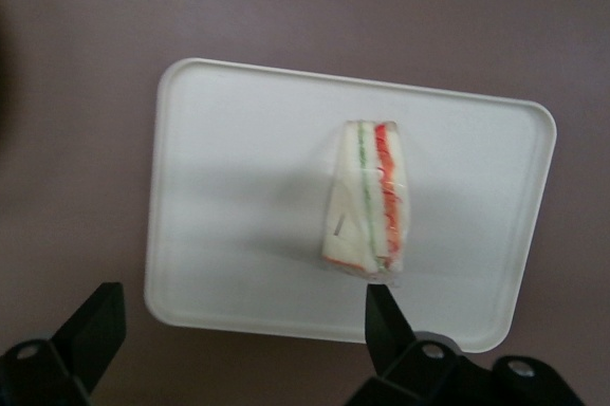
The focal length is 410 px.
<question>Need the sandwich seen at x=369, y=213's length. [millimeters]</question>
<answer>About 151 mm, I think.</answer>
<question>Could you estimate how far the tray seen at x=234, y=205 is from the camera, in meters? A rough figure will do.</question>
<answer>0.40 m, roughly.</answer>
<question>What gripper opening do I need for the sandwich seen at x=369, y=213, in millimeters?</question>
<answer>Close to 75 mm.</answer>
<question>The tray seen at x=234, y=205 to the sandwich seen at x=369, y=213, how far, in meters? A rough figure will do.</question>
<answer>They're about 0.13 m apart.</answer>
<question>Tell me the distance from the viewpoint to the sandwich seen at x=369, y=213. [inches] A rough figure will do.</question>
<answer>The depth is 15 in.</answer>
